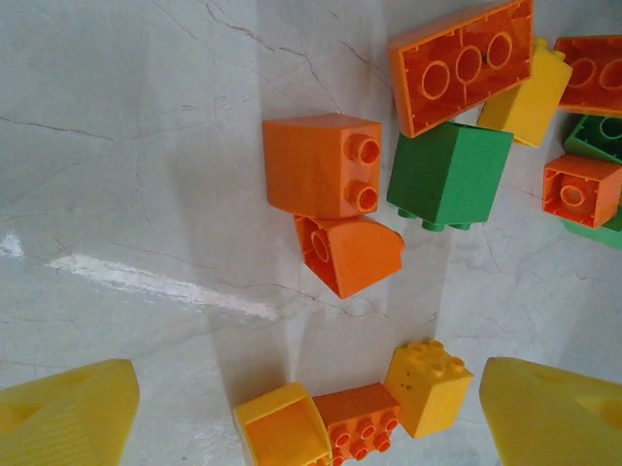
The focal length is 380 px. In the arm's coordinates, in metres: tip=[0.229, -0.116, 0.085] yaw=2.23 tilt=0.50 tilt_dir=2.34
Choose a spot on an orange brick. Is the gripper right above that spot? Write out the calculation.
Orange brick: at (581, 186)
Spot straight below the gripper: (221, 263)
Error right in the picture ≈ 0.196 m
Error up in the picture ≈ 0.009 m
Picture right, in the arm's axes = (cos(yaw), sin(yaw)) = (cos(2.23), sin(2.23)) = (-0.612, 0.790)
Picture up, in the arm's axes = (-sin(yaw), cos(yaw)) = (-0.790, -0.612)
Move = error right × picture right + error up × picture up = 0.196 × (-0.612, 0.790) + 0.009 × (-0.790, -0.612) = (-0.127, 0.149) m
Goal = tip + move = (0.229, -0.116) + (-0.127, 0.149) = (0.102, 0.033) m
Distance to move = √((-0.127)² + 0.149²) = 0.196 m
Lined up (within 0.02 m)? 0.196 ≥ 0.02, so no
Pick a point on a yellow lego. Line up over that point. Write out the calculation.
Yellow lego: at (429, 381)
Spot straight below the gripper: (221, 263)
Error right in the picture ≈ 0.094 m
Error up in the picture ≈ -0.081 m
Picture right, in the arm's axes = (cos(yaw), sin(yaw)) = (cos(2.23), sin(2.23)) = (-0.612, 0.790)
Picture up, in the arm's axes = (-sin(yaw), cos(yaw)) = (-0.790, -0.612)
Move = error right × picture right + error up × picture up = 0.094 × (-0.612, 0.790) + (-0.081) × (-0.790, -0.612) = (0.006, 0.124) m
Goal = tip + move = (0.229, -0.116) + (0.006, 0.124) = (0.235, 0.008) m
Distance to move = √(0.006² + 0.124²) = 0.124 m
Lined up before the move (within 0.02 m)? 0.124 ≥ 0.02, so no
